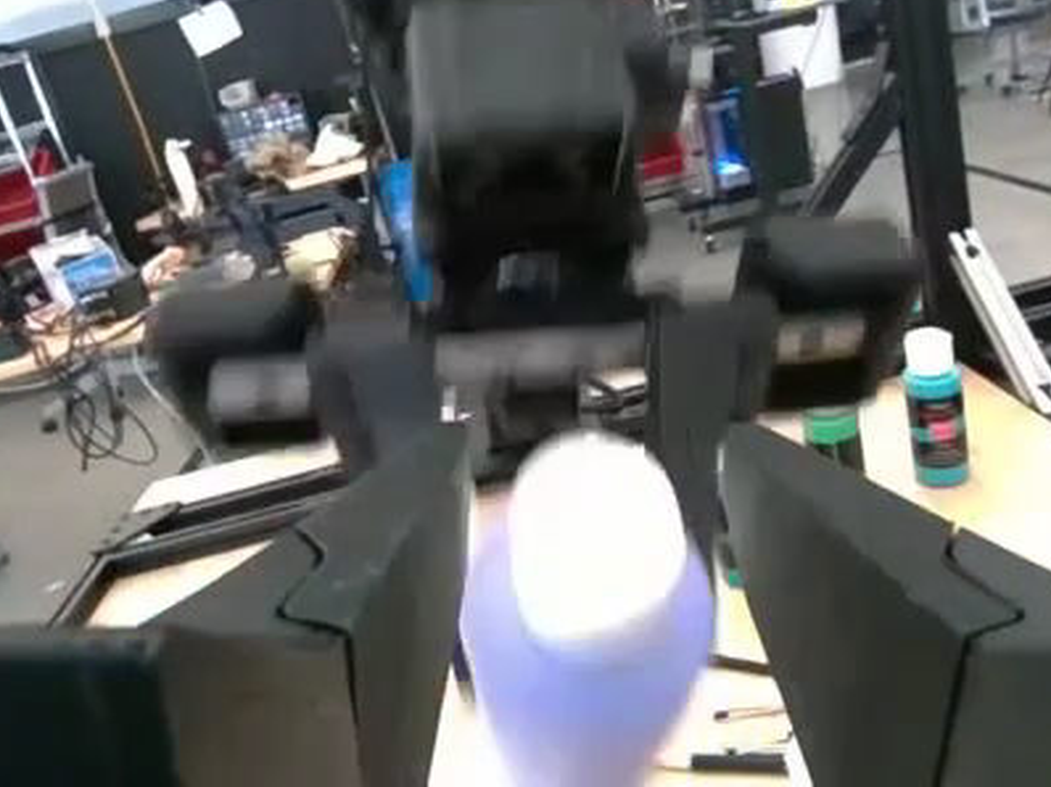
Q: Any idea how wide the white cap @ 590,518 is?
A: 0.030 m.
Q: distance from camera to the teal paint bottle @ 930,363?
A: 0.522 m.
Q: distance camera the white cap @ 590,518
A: 0.137 m.
